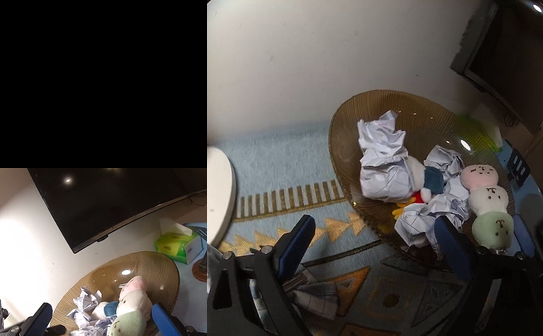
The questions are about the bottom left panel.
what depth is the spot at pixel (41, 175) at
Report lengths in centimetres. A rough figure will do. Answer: About 22 centimetres
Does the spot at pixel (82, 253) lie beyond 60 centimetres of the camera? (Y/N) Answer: N
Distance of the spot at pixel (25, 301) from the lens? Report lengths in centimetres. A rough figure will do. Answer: About 35 centimetres
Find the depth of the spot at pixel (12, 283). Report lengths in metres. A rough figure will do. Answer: About 0.34 metres
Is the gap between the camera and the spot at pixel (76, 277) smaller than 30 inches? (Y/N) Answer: Y
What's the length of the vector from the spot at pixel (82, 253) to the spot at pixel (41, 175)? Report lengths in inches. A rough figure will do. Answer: About 10 inches
